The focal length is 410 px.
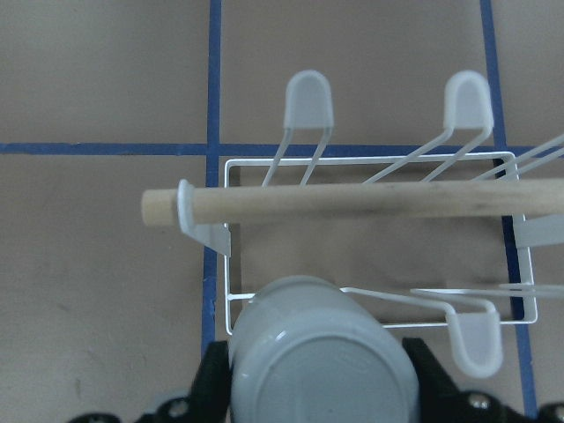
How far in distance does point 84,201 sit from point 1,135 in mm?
90

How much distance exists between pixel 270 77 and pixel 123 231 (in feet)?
0.564

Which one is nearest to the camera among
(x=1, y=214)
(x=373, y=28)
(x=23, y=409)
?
(x=23, y=409)

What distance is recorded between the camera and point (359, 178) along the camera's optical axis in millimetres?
331

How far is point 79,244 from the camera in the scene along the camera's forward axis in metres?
0.315

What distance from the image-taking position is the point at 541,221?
0.294 m

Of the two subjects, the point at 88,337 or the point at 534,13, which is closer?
the point at 88,337

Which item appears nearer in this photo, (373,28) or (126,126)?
(126,126)

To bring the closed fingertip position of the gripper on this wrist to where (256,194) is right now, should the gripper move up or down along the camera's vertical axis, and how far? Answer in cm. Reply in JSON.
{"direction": "up", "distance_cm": 6.4}

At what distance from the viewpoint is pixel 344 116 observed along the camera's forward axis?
33.9 cm

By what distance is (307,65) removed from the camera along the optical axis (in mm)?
347

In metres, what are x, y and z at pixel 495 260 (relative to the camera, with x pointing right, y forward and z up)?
(0.166, 0.320, -0.038)

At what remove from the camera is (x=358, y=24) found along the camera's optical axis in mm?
355

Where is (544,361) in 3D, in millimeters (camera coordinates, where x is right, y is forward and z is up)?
(197, 308, -113)

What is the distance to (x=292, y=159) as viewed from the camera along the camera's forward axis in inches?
12.95

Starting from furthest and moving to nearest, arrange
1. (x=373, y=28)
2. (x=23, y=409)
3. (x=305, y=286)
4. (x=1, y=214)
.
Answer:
(x=373, y=28), (x=1, y=214), (x=23, y=409), (x=305, y=286)

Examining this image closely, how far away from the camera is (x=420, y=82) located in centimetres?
34.7

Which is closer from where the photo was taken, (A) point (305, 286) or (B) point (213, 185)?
(A) point (305, 286)

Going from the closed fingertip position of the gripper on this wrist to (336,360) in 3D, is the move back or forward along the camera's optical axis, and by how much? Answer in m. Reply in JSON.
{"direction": "back", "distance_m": 0.031}

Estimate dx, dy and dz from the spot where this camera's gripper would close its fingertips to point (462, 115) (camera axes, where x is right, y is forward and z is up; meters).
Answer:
(0.063, 0.012, 0.098)

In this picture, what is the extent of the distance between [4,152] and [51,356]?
165 millimetres

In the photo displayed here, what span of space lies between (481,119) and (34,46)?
355mm

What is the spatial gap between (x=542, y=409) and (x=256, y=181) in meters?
0.252

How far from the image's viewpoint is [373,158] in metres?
0.331

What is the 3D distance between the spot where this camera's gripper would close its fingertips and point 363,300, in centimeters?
16.0

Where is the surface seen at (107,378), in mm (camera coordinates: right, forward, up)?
(-128, 299, -122)

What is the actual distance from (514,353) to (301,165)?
0.216 metres
